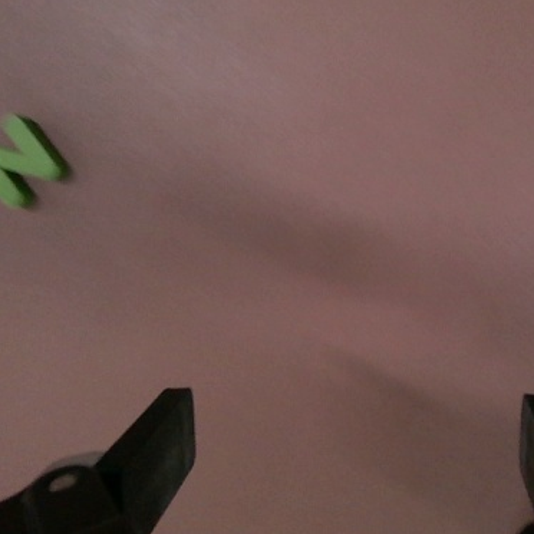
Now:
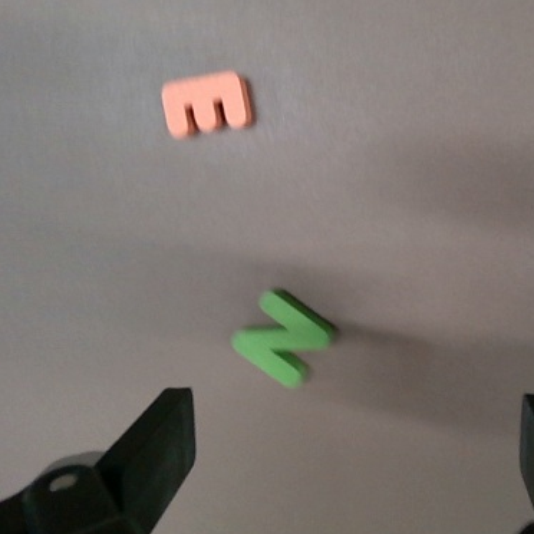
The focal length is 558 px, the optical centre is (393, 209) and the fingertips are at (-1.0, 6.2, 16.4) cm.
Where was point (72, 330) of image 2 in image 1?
out of view
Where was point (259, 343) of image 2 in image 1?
out of view
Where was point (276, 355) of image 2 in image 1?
[3, 172]
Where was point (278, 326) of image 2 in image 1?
[13, 147]
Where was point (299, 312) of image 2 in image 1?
[37, 140]
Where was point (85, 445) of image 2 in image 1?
out of view
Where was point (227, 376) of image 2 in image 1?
out of view
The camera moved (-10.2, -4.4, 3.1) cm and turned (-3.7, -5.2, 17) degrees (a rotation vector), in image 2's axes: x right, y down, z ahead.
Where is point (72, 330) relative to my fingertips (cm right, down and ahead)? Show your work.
Same point in image 1: out of view, so can't triangulate
Estimated depth ≈ 23.4 cm
Right of the camera = (x - centre x) * depth / focal length = (72 - 393) * 23.4 / 558 = -13.5 cm
Down from the camera = (y - centre y) * depth / focal length = (330 - 209) * 23.4 / 558 = 5.1 cm
From the fingertips = (right, down, depth) - fingertips = (-13.5, 5.1, 23.4) - (-1.0, 6.2, 16.4) = (-12.5, -1.1, 7.0) cm
Between the fingers? no
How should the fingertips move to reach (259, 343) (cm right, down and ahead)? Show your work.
Same point in image 1: out of view, so can't triangulate
Estimated depth ≈ 22.2 cm
Right of the camera = (x - centre x) * depth / focal length = (259 - 393) * 22.2 / 558 = -5.3 cm
Down from the camera = (y - centre y) * depth / focal length = (343 - 209) * 22.2 / 558 = 5.3 cm
From the fingertips = (right, down, depth) - fingertips = (-5.3, 5.3, 22.2) - (-1.0, 6.2, 16.4) = (-4.3, -0.9, 5.8) cm
Between the fingers? no
